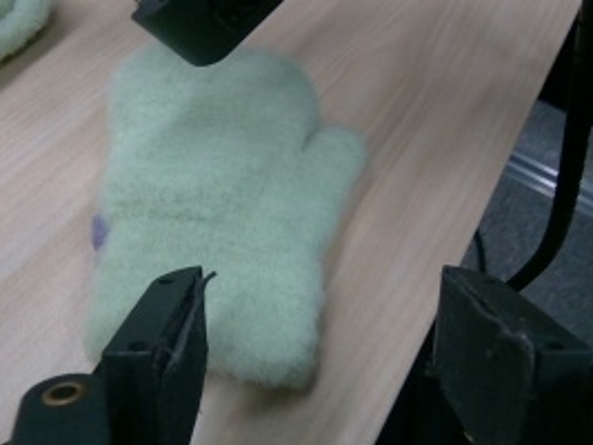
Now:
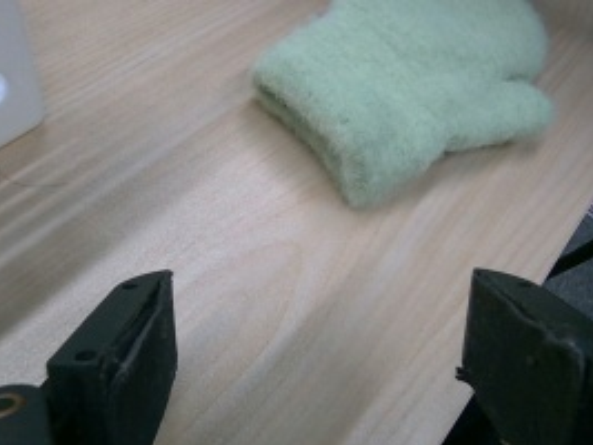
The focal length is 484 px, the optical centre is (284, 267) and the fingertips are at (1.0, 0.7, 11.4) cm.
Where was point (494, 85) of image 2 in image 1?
[302, 166]
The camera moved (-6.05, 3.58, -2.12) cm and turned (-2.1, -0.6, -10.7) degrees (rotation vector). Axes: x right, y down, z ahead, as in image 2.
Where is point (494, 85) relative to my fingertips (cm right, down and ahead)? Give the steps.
In image 1: (302, 166)
Lens distortion: small
Without the rotation = (302, 166) rotated by (2.1, 0.6, 10.7) degrees = (327, 153)
Disparity in x = 327 - 494 = -167 px
Pixels from centre = 327 - 284 = 43 px
Depth = (focal length * move right - pixels from centre * move ahead) / disparity = (484 * (-6.05) - 43 * (-2.12)) / (-167) = (-2928.2 - (-91.16)) / (-167) = -2837.04 / (-167) = 17.0 cm
Right of the camera = (x - centre x) * depth / focal length = (494 - 284) * 17.0 / 484 = 7.4 cm
Down from the camera = (y - centre y) * depth / focal length = (85 - 267) * 17.0 / 484 = -6.4 cm
Offset = (right, down, depth) - fingertips = (7.4, -6.4, 17.0) - (1.0, 0.7, 11.4) = (6.4, -7.1, 5.6) cm
Between the fingers? no
